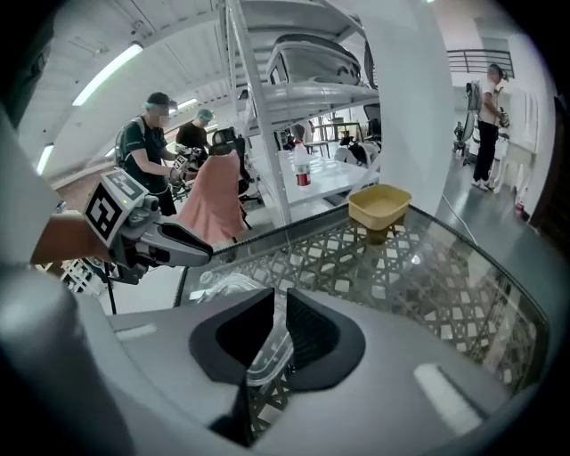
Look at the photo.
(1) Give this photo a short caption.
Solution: Grippers at work over a glass table in a busy workshop.
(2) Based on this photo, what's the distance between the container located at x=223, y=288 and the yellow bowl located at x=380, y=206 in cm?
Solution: 43
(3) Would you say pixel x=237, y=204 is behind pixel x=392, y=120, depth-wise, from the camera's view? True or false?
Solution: true
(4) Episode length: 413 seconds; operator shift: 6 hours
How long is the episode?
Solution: The episode is 413 seconds long.
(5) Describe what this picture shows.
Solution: A fisheye view from a gripper shows its dark jaws above a glass-topped table with a yellow container on it, in a white room with metal shelving and several people in the background.
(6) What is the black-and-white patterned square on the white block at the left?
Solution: A printed fiducial marker
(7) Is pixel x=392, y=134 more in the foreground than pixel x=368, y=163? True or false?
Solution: true
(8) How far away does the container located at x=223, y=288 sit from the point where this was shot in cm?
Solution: 24
